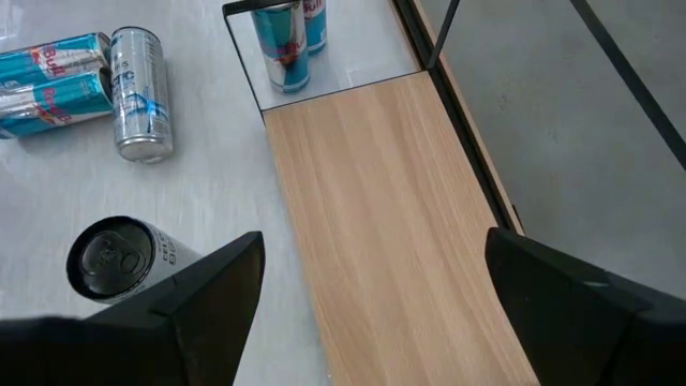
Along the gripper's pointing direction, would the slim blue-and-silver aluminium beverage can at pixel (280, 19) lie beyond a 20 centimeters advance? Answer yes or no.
Yes
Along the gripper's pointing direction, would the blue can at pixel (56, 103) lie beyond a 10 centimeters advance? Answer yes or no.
Yes
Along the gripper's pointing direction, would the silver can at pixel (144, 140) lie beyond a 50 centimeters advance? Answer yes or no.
No
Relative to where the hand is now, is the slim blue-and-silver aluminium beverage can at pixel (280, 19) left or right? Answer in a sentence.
Horizontally, the slim blue-and-silver aluminium beverage can at pixel (280, 19) is offset from the gripper to the left.
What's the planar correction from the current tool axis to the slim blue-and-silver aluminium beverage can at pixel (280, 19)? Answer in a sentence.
The in-plane displacement from the gripper axis to the slim blue-and-silver aluminium beverage can at pixel (280, 19) amounts to 7.0 centimeters to the left and 9.5 centimeters up.
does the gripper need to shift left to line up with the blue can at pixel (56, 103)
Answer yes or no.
Yes
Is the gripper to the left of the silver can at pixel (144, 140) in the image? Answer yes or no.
No
